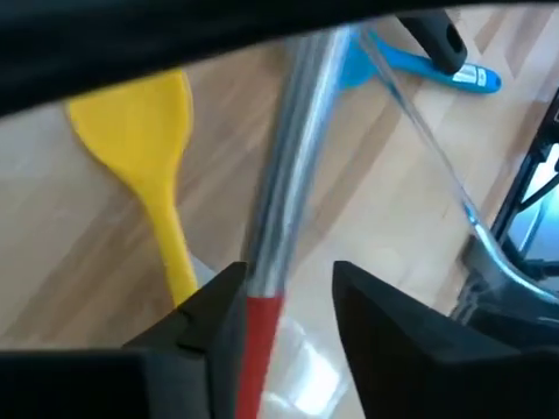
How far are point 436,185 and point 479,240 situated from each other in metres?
0.06

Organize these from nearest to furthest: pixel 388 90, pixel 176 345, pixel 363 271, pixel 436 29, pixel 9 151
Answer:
pixel 176 345, pixel 363 271, pixel 9 151, pixel 436 29, pixel 388 90

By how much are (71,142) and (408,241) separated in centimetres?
20.0

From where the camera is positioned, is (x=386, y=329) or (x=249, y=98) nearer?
(x=386, y=329)

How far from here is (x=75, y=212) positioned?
140 mm

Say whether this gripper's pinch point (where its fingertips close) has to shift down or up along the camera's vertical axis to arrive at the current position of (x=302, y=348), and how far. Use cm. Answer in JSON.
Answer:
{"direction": "down", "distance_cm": 5.3}

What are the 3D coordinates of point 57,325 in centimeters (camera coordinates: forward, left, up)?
(13.6, 8.4, -4.4)

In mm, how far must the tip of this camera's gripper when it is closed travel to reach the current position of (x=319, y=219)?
100

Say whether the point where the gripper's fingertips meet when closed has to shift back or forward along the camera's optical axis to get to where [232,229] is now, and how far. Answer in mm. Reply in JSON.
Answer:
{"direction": "forward", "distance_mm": 66}

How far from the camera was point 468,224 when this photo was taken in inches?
11.20

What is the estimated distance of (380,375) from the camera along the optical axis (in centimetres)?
7.6

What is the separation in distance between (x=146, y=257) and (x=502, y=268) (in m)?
0.27

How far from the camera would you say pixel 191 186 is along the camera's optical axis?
16.5 centimetres

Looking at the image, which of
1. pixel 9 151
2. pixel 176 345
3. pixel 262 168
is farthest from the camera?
pixel 262 168

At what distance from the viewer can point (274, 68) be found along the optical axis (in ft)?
0.63

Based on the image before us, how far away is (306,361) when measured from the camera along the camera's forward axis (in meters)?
0.20

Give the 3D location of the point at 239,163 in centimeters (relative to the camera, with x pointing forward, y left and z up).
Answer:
(18.0, 1.9, 2.2)

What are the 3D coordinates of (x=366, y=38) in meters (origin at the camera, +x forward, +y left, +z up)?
(0.212, -0.048, 0.094)

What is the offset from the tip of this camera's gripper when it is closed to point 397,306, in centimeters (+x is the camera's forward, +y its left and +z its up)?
(-3.4, -1.9, 0.1)

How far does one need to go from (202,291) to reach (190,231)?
86 millimetres

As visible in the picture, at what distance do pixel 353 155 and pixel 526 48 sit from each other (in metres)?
0.23

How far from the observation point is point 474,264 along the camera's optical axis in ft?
0.91

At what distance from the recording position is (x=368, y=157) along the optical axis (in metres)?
0.23

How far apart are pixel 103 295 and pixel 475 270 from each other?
0.25m

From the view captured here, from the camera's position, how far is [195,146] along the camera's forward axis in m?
0.17

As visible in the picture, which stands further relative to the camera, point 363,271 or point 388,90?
point 388,90

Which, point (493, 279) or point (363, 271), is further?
point (493, 279)
